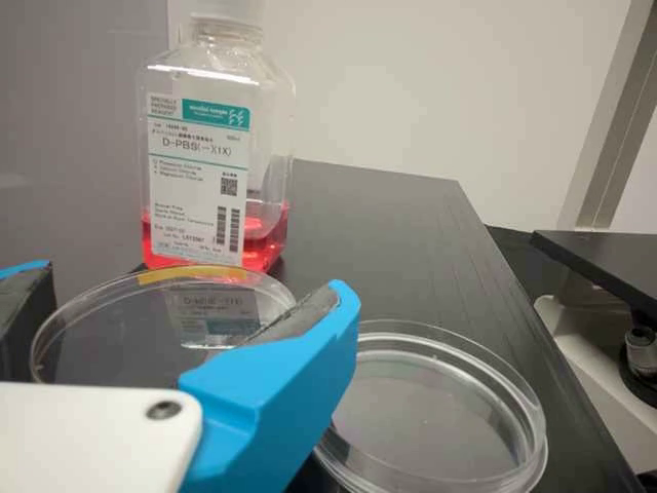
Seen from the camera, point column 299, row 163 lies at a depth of 24.4 in.
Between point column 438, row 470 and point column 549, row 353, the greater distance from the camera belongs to point column 549, row 353.
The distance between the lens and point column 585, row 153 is 15.7 in.
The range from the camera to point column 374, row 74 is 38.3 in.
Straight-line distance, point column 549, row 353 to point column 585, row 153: 9.4 in.
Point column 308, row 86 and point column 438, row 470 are 37.7 in apart.
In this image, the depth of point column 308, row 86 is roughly 39.6 in.
